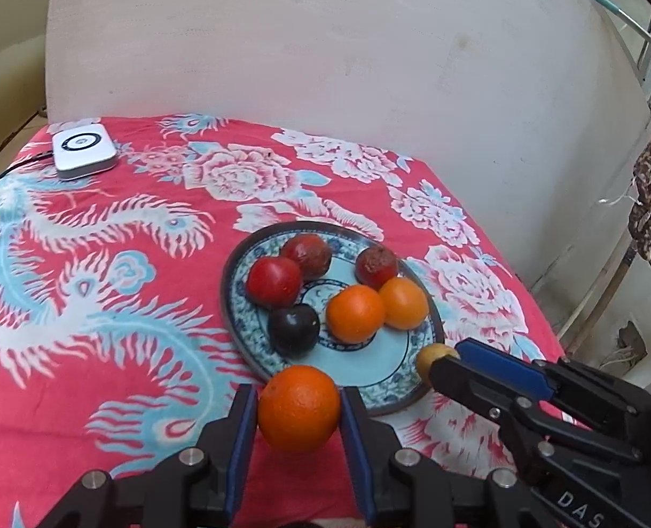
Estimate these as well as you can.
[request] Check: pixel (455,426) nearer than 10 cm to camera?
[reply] no
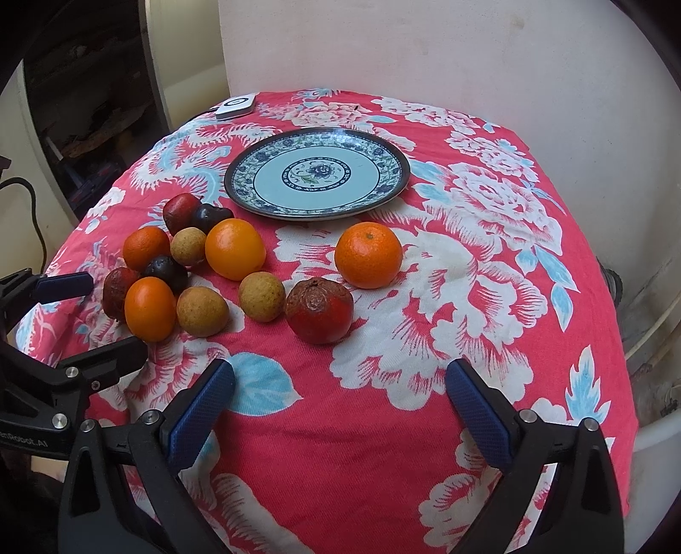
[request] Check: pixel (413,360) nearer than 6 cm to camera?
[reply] no
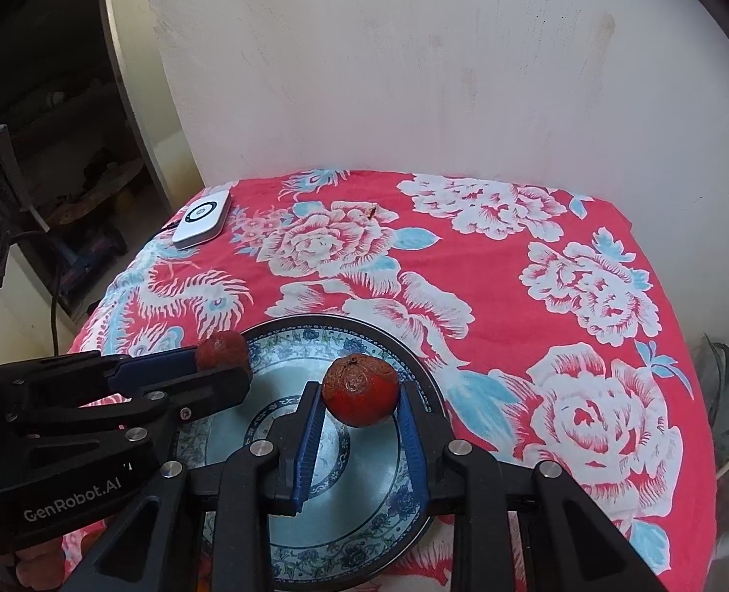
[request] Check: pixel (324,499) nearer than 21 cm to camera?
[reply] yes
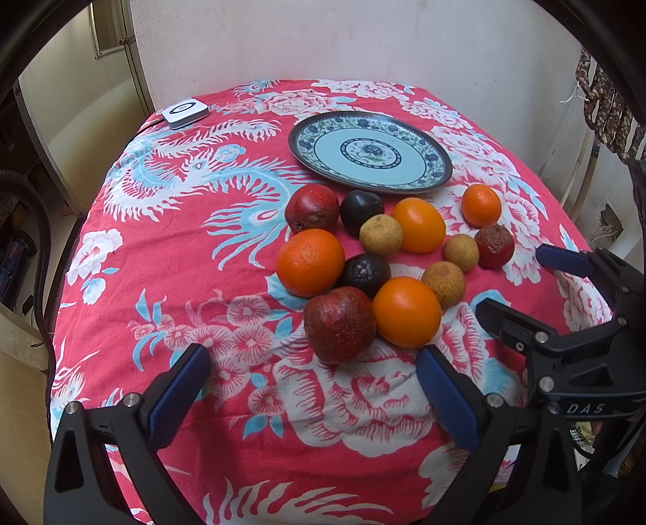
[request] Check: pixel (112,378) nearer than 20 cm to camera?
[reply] yes
